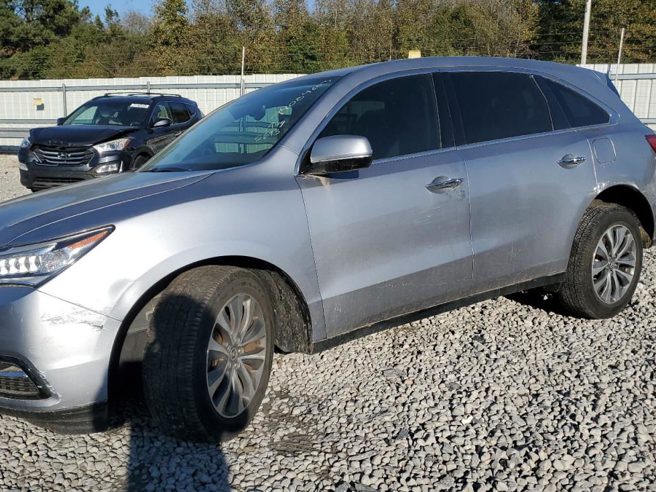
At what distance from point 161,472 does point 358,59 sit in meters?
23.4

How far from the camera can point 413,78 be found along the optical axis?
391 cm

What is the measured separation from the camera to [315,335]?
3.32 m

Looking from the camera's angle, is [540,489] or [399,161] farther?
[399,161]

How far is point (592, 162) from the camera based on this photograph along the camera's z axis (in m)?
4.36

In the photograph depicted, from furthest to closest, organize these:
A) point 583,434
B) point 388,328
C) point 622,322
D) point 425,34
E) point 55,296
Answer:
point 425,34 > point 622,322 > point 388,328 > point 583,434 > point 55,296

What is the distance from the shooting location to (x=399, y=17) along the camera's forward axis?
108ft

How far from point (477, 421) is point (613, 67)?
14848 mm

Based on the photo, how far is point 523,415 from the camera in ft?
11.0

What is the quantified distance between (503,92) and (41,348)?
3095 millimetres

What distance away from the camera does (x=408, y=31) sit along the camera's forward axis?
100ft

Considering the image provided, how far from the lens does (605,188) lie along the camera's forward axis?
4.42 meters

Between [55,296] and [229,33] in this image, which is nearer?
[55,296]

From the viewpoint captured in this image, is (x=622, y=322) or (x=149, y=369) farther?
(x=622, y=322)

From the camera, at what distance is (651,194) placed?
472 centimetres

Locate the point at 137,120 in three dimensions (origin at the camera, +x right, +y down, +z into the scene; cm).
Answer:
(-305, -200, 1065)

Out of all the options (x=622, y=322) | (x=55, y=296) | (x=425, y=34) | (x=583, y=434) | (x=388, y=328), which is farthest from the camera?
(x=425, y=34)

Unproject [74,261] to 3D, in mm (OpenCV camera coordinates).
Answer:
(-1023, 61, 2680)

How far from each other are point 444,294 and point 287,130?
1.29 m

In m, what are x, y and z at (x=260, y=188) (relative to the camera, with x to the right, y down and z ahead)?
(-0.32, -0.27, 3.16)

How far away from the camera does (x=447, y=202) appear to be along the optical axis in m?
3.71

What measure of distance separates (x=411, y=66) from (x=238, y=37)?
3018 centimetres

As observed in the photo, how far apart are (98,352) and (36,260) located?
454 mm
